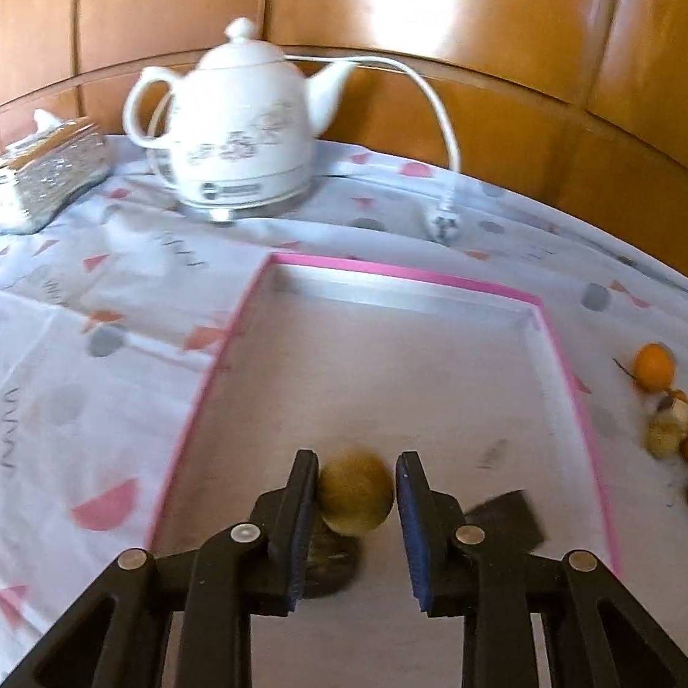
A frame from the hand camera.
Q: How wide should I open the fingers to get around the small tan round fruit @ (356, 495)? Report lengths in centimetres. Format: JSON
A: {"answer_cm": 2.3}
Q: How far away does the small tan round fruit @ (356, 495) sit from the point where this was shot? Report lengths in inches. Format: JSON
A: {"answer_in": 3.9}
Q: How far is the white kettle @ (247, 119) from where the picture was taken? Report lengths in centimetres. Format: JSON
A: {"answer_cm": 25.5}
